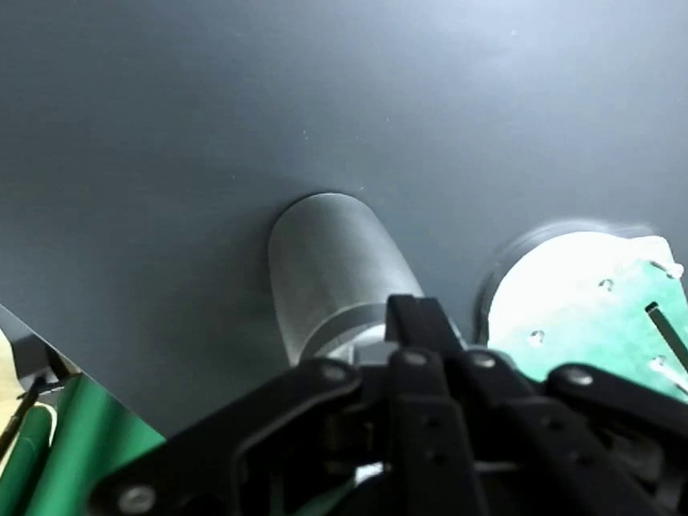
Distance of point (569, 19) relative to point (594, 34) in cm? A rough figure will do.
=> 2 centimetres
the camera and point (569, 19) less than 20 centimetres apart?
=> no
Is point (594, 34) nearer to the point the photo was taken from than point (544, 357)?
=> yes
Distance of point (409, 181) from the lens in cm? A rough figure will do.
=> 47 centimetres
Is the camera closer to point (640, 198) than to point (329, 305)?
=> no
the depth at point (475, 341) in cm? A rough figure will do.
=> 53 centimetres
